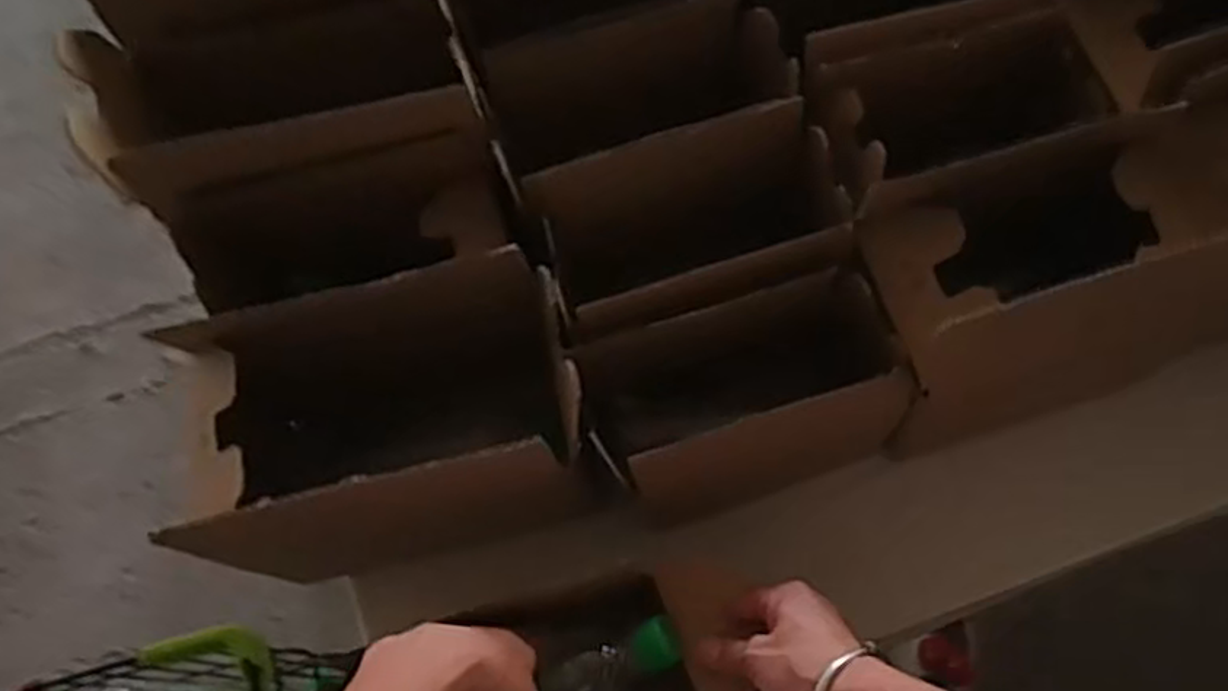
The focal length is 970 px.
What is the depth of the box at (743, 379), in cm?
69.2
